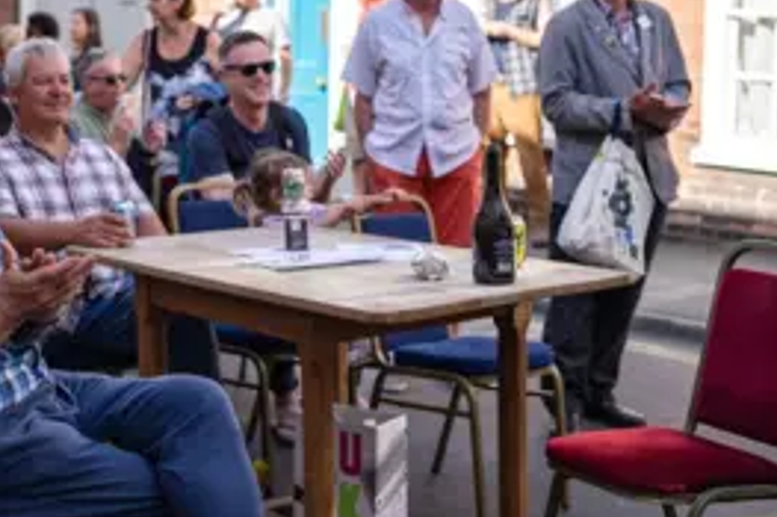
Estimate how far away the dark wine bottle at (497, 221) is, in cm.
423.0
